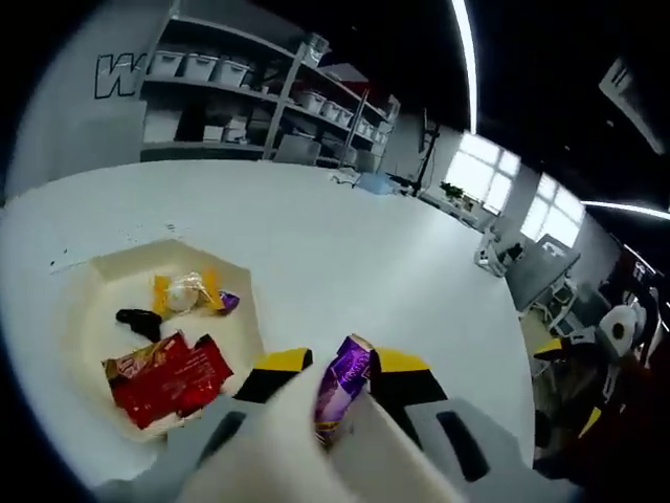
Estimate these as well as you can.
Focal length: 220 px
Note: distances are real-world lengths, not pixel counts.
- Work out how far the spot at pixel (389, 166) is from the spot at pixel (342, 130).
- ~2.07 meters
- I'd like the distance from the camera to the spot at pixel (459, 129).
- ~4.18 meters
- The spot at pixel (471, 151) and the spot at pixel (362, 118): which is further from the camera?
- the spot at pixel (471, 151)
